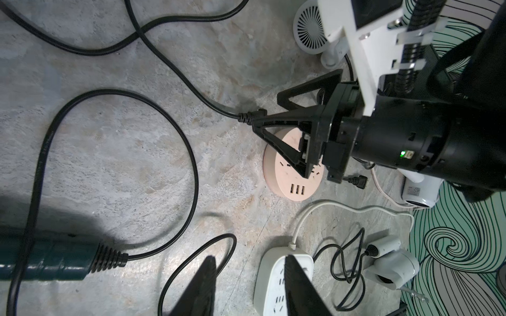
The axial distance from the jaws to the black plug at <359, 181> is 27 cm.
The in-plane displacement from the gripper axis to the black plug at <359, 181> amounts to 24 cm right and 12 cm down.
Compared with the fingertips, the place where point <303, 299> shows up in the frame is lower.
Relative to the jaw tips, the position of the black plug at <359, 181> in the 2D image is higher.
